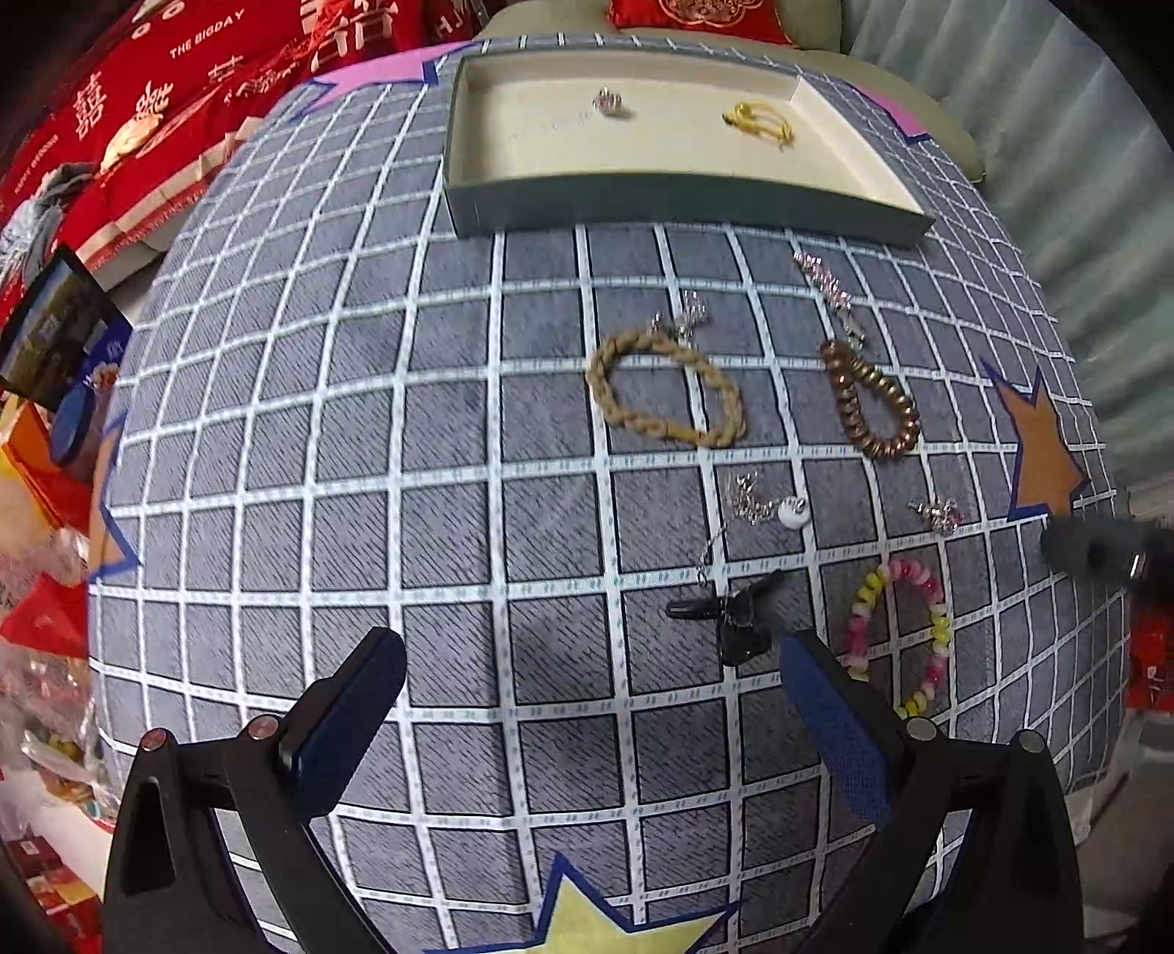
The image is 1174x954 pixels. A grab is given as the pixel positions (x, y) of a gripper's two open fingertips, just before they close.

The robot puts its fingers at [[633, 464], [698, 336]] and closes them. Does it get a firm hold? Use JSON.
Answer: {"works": true}

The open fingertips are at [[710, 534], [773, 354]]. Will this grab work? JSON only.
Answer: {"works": false, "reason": "slips"}

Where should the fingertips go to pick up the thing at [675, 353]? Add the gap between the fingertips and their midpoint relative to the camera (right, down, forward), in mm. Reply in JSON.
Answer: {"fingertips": [[629, 463], [700, 337]], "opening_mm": 66, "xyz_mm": [29, -42, 170]}

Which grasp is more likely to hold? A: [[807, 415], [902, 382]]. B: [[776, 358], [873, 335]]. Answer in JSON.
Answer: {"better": "A", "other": "slips"}

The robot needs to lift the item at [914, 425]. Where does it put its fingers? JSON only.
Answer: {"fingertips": [[789, 354], [922, 440]]}

